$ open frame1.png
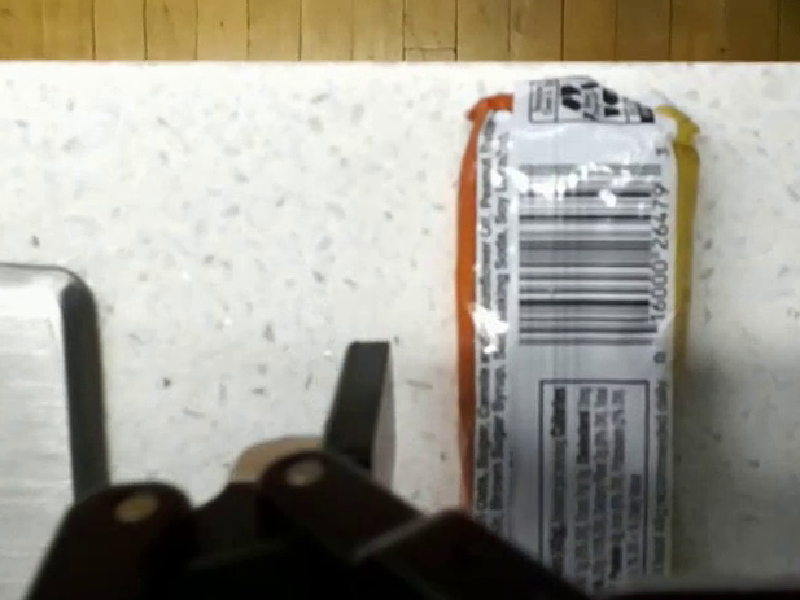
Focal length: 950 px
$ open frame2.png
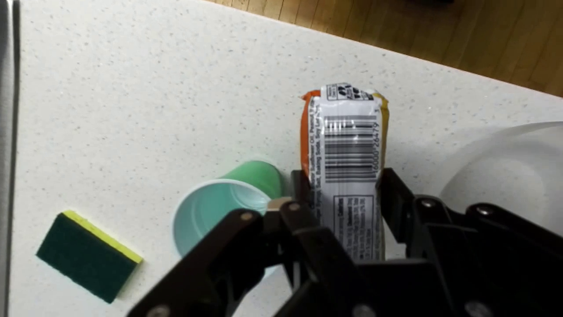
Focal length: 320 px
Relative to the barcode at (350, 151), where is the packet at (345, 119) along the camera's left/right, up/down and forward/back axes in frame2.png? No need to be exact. 3mm to the left, then 16mm up, then 1mm back
